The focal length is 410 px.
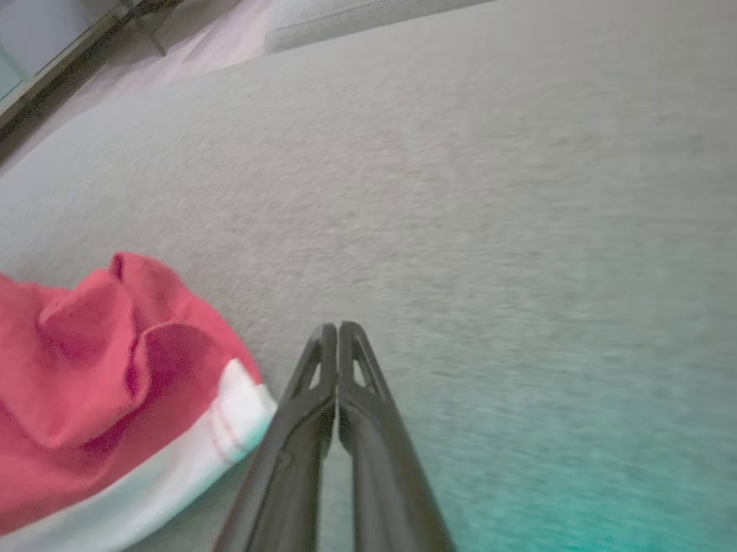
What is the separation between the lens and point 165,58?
181.3cm

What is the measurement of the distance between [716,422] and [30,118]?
2822 millimetres

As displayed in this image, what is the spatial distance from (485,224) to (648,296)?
50mm

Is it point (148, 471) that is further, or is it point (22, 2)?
point (22, 2)

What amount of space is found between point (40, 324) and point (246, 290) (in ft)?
0.243

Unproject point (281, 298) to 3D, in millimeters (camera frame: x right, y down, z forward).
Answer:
(-32, 8, 146)

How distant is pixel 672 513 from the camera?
0.082m

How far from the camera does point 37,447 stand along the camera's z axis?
11.3cm

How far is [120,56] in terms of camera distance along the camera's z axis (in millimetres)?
2120

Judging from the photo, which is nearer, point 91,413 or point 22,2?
point 91,413

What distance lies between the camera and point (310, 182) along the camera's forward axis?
0.183 meters

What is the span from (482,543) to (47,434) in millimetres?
120

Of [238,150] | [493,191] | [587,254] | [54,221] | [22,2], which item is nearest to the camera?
[587,254]

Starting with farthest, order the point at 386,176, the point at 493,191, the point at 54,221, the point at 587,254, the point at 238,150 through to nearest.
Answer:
the point at 54,221 > the point at 238,150 > the point at 386,176 > the point at 493,191 > the point at 587,254

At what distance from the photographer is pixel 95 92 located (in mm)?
1876

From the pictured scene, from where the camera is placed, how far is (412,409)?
0.109m

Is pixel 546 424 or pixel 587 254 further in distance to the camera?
pixel 587 254

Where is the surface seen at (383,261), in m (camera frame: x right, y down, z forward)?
(0.005, -0.005, 0.142)

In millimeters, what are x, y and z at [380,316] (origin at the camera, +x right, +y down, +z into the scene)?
(4, 13, 129)

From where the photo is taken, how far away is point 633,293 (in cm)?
11.0

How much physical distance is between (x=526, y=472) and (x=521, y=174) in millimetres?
98

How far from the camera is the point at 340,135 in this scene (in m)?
0.201

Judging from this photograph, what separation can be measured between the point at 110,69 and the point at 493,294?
2.577 meters
